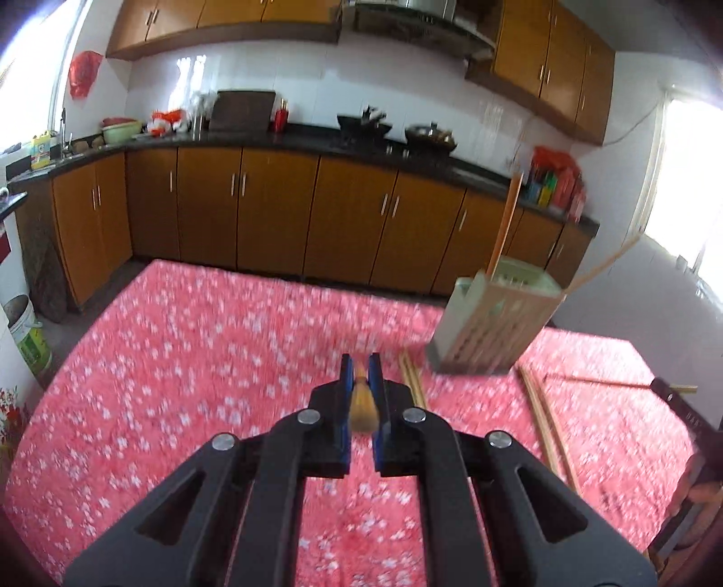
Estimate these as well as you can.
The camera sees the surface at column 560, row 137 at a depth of 1.60m.
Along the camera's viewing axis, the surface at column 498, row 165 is 1.77m out.
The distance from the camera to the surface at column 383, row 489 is 0.20m.
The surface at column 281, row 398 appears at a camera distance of 0.26m.
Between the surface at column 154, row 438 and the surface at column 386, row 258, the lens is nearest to the surface at column 154, row 438.
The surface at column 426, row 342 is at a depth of 0.38m.
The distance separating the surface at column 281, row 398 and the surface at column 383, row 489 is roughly 0.13m.
